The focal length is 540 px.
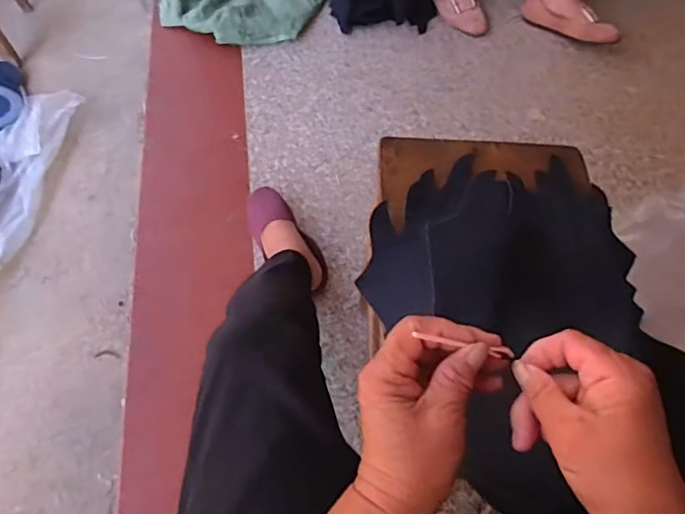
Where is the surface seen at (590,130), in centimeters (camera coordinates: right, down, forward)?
(52.9, -27.3, 115.2)

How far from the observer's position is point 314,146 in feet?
3.604

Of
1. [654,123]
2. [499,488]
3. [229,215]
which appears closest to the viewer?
[499,488]

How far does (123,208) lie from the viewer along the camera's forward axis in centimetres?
102.2

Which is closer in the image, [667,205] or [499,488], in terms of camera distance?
[499,488]

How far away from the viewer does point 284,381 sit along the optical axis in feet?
1.685

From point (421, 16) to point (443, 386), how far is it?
113.7cm

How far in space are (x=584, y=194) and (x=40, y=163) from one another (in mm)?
1017

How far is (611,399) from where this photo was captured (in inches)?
11.96

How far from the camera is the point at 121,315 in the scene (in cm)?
94.7

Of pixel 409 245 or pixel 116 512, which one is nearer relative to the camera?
pixel 409 245

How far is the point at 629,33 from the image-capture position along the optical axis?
1.258 metres

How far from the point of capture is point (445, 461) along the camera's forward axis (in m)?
0.316

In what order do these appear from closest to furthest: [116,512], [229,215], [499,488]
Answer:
[499,488] → [116,512] → [229,215]

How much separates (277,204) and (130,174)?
0.334 metres

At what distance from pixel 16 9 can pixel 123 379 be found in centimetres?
101.1

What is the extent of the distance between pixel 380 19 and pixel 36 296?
94.7cm

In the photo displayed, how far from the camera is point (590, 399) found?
31.2 cm

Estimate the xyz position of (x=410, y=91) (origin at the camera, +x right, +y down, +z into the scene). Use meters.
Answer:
(0.149, -0.371, 1.173)

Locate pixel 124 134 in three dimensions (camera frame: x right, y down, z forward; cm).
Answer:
(-46.4, -26.1, 111.0)

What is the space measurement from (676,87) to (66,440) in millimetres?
1370

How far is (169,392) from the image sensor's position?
2.858ft
